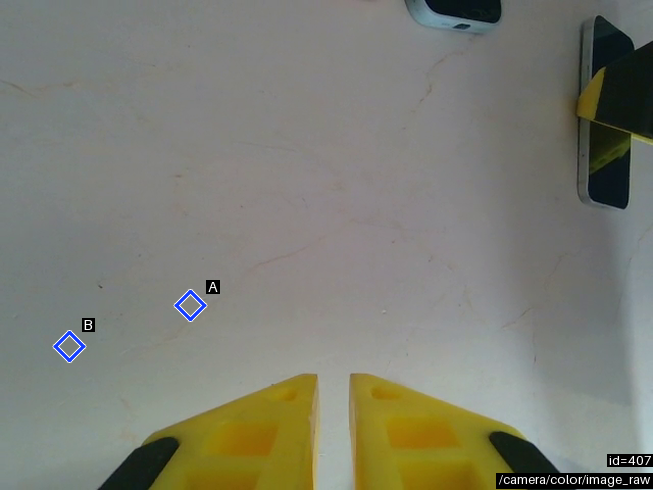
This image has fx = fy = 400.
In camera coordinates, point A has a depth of 14.7 cm.
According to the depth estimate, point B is 12.6 cm from the camera.
